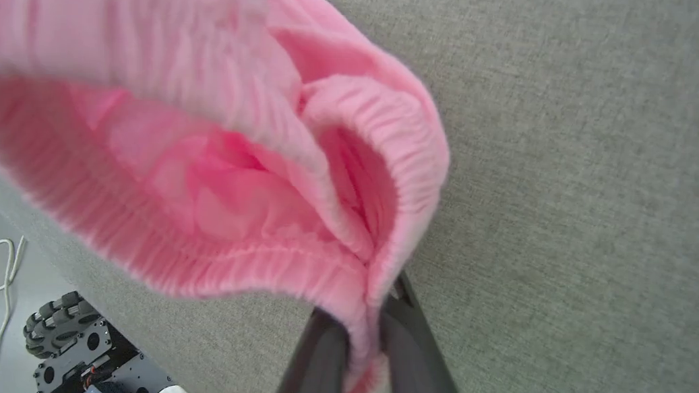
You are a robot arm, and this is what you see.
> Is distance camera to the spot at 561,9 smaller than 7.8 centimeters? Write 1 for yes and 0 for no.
0
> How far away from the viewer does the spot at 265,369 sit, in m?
Looks like 0.168 meters.
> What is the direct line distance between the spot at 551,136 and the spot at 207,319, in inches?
roughly 7.6 inches
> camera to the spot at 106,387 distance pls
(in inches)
About 18.2 inches.
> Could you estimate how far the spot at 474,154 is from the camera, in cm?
Estimated at 14.2 centimeters.
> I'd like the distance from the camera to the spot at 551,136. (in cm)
The spot at 551,136 sits about 13.3 centimeters away.
